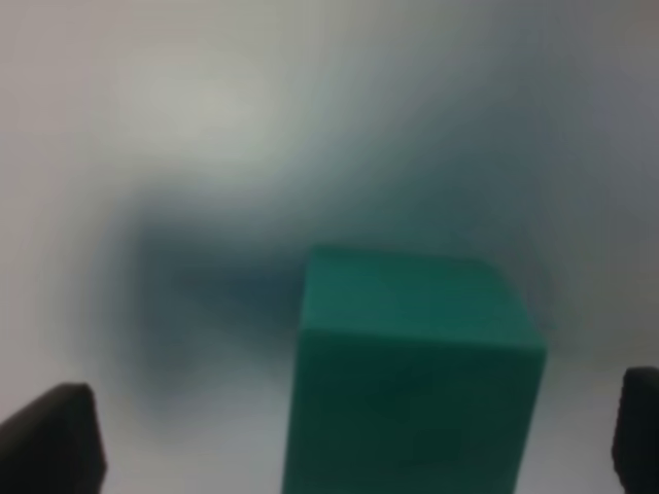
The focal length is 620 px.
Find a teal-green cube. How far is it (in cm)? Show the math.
Pixel: (419, 365)
Edges: (296, 369), (537, 391)
Apparent size = √((537 − 296)² + (391 − 369)²) = 242 px
True size ≈ 4.2 cm
Depth = focal length × true size ÷ apparent size = 620 × 4.2 ÷ 242 = 10.8 cm
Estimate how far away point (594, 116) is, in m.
0.141
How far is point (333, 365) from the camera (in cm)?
10.8
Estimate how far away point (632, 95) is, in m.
0.139
